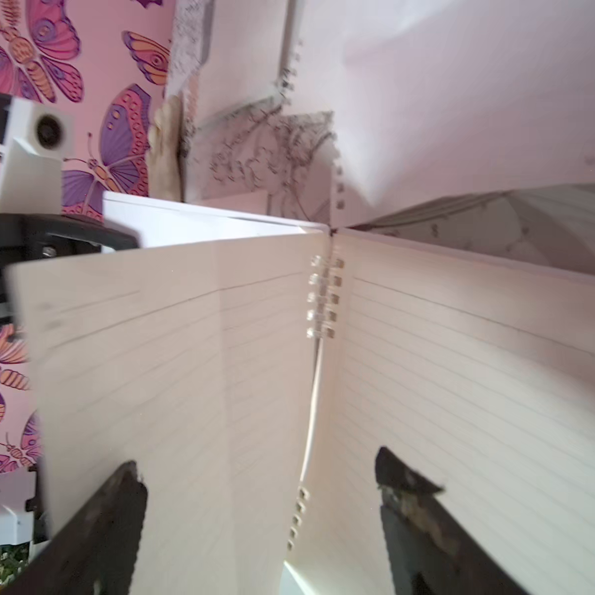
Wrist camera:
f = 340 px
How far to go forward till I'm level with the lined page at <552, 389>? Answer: 1.1 inches
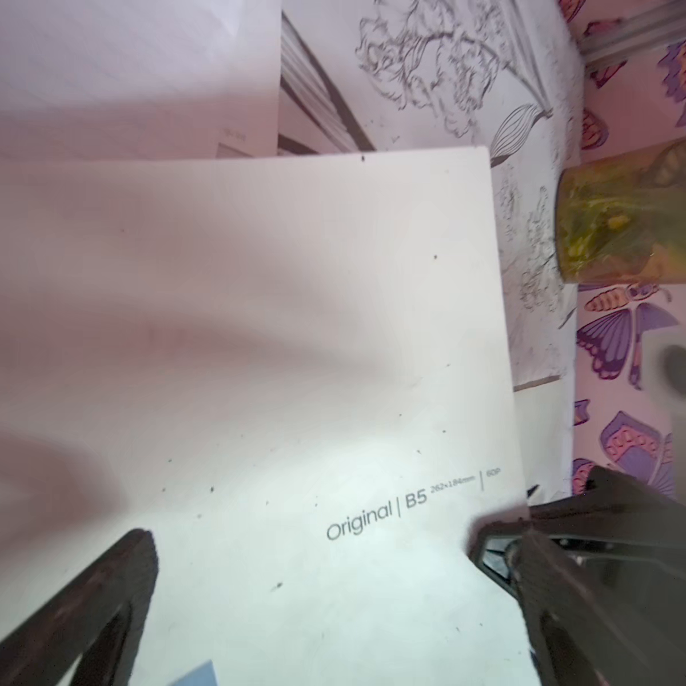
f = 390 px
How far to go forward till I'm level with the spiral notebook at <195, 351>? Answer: 1.5 inches
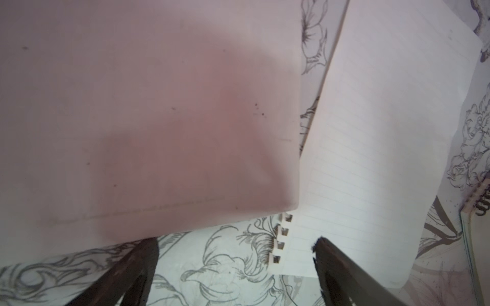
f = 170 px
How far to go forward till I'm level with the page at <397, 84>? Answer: 3.7 inches
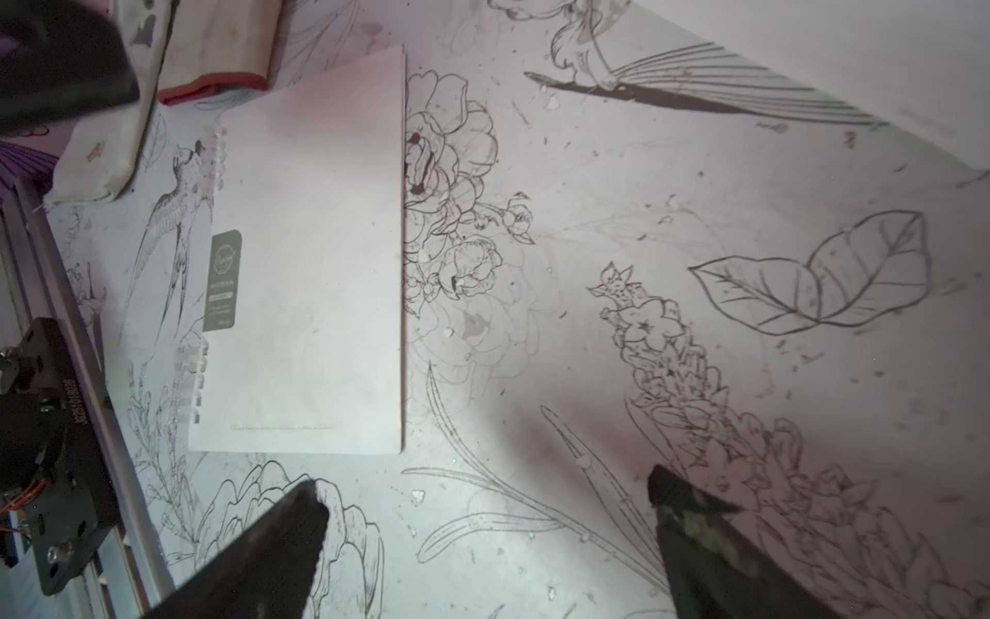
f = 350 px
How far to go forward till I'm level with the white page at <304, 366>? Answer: 3.7 inches
